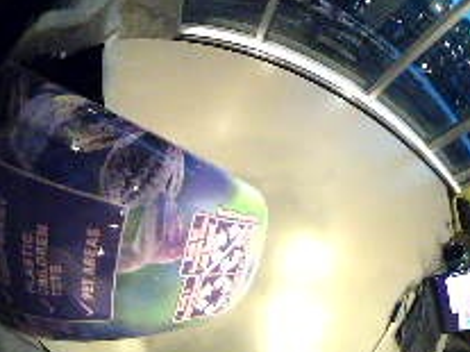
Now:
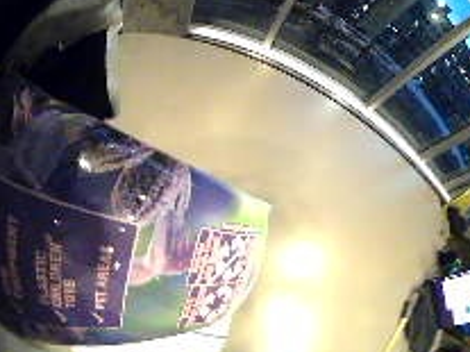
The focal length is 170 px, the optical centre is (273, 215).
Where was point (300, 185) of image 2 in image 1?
[254, 164]
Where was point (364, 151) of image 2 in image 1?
[345, 130]
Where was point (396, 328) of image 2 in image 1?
[385, 332]
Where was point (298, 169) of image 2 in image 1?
[253, 148]
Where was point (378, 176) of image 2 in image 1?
[362, 156]
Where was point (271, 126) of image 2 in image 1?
[228, 108]
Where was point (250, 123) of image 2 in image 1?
[206, 108]
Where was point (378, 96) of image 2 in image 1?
[378, 83]
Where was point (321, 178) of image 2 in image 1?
[281, 157]
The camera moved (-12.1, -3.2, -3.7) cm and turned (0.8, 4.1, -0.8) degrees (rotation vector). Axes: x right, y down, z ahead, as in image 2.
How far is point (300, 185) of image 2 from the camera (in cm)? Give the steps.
Match in image 1: (254, 164)
Lens distortion: small
With the camera's turn undone = (254, 164) rotated by (-0.8, -4.1, 0.8) degrees = (242, 166)
Disparity in x = 242 − 300 = -58 px
Pixels from centre = 242 − 273 = -31 px
Depth = (focal length × move right − pixels from centre × move ahead) ÷ disparity = (170 × (-12.1) − (-31) × (-3.7)) ÷ (-58) = (-2057 − 114.7) ÷ (-58) = -2171.7 ÷ (-58) = 37.4 cm
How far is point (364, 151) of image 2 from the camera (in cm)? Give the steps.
Match in image 1: (345, 130)
Lens distortion: too large to triangulate
Estimated depth ≈ 52.4 cm
